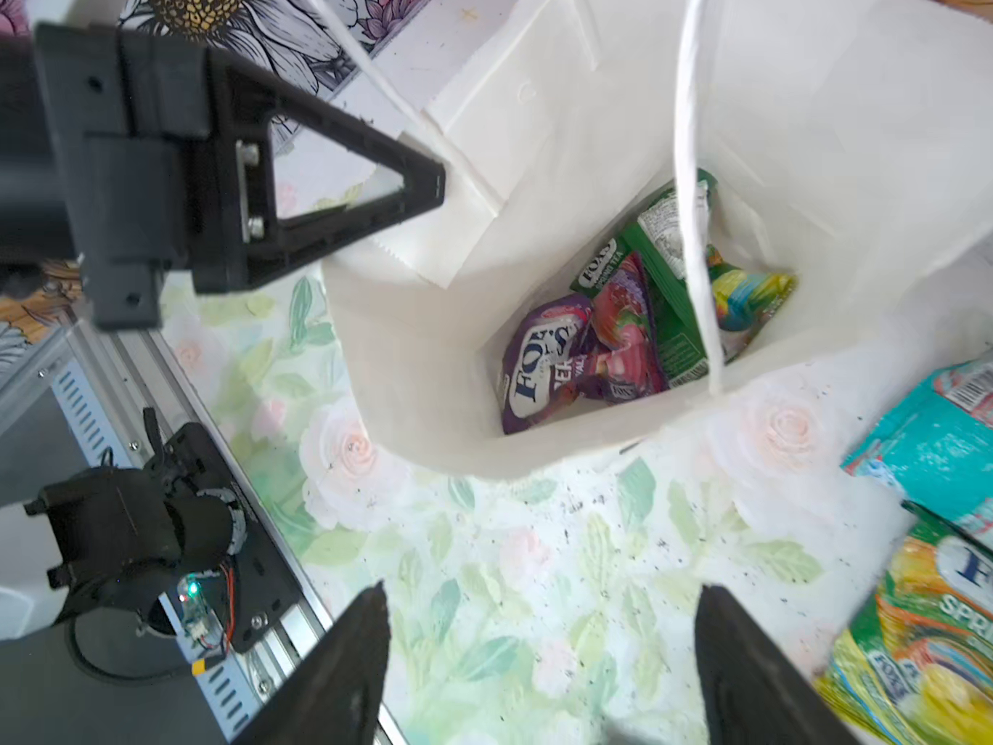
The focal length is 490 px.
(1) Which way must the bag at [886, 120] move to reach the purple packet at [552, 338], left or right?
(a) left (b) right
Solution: (a) left
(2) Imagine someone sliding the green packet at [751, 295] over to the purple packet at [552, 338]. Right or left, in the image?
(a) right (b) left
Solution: (b) left
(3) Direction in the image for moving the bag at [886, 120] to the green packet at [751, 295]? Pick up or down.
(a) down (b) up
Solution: (a) down
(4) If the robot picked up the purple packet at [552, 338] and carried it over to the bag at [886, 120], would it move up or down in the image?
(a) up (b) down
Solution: (a) up
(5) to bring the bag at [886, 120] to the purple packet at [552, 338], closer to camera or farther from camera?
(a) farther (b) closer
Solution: (a) farther
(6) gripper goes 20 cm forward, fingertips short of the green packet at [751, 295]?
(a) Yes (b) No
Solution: (a) Yes
